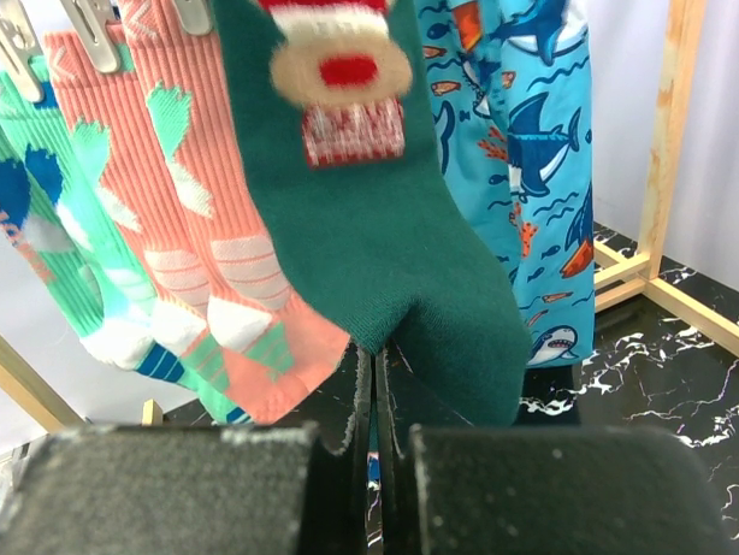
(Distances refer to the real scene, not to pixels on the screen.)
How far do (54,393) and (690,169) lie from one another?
25.63 inches

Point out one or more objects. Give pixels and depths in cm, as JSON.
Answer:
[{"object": "blue shark-print sock", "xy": [531, 171], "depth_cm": 29.3}, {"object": "dark green sock", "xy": [352, 231], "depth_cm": 15.1}]

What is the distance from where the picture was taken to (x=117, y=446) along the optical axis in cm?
3.3

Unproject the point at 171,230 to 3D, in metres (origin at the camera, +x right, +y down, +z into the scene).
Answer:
(-0.118, -0.028, 0.282)

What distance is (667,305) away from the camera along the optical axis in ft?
1.691

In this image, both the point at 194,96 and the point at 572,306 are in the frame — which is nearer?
the point at 194,96

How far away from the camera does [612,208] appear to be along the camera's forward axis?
0.645 meters

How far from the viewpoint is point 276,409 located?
37.2 cm

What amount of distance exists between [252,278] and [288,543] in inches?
10.58

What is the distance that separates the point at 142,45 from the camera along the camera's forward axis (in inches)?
8.67

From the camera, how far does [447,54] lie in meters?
0.302

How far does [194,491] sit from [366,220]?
127 millimetres

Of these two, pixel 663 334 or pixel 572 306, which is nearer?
pixel 572 306

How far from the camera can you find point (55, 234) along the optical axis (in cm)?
31.0

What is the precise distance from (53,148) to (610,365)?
0.505m

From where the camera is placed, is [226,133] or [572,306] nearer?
[226,133]

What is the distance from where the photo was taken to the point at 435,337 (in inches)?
5.26

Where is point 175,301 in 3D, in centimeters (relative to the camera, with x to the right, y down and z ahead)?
(-13.0, 1.6, 31.8)
